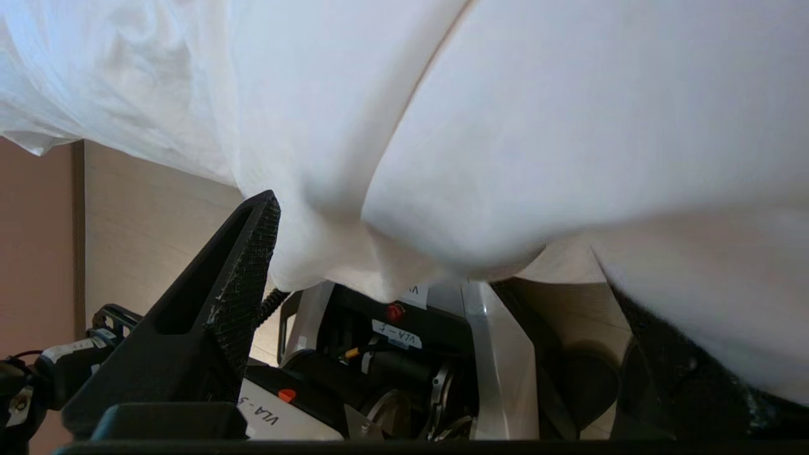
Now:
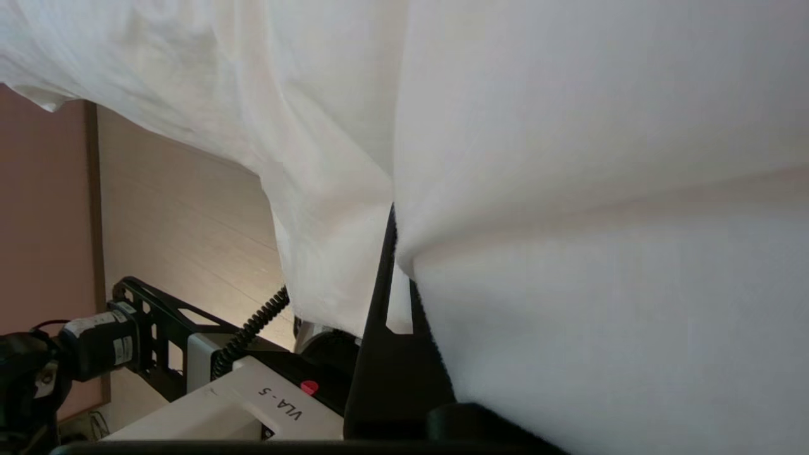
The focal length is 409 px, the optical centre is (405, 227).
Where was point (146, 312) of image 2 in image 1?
[126, 336]
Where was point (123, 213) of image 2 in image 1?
[108, 260]
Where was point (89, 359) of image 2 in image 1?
[65, 384]
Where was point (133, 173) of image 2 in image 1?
[118, 218]
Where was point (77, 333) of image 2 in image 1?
[54, 359]
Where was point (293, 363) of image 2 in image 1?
[271, 375]
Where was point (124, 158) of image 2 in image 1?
[110, 205]
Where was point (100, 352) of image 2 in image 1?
[76, 377]
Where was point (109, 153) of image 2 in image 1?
[95, 200]
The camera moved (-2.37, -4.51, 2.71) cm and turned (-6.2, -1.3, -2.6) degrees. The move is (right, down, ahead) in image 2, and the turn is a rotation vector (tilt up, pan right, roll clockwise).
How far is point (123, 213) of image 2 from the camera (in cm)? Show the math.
Same point in image 1: (108, 260)
Lens distortion: small
Without the rotation = (108, 260) rotated by (6.2, 1.3, 2.6) degrees = (122, 202)
Shift in y = 202 - 213 = -11 px
Pixels from centre = 202 - 227 = -25 px
Depth = (focal length · move down - pixels from centre · move ahead) / shift = (409 · (-4.51) - (-25) · 2.71) / (-11) = (-1844.59 - (-67.75)) / (-11) = -1776.84 / (-11) = 161.5 cm
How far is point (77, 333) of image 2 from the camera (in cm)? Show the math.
Same point in image 1: (54, 359)
Lens distortion: small
Without the rotation = (54, 359) rotated by (6.2, 1.3, 2.6) degrees = (74, 295)
Shift in y = 295 - 333 = -38 px
Pixels from centre = 295 - 227 = 68 px
Depth = (focal length · move down - pixels from centre · move ahead) / shift = (409 · (-4.51) - 68 · 2.71) / (-38) = (-1844.59 - 184.28) / (-38) = -2028.87 / (-38) = 53.4 cm
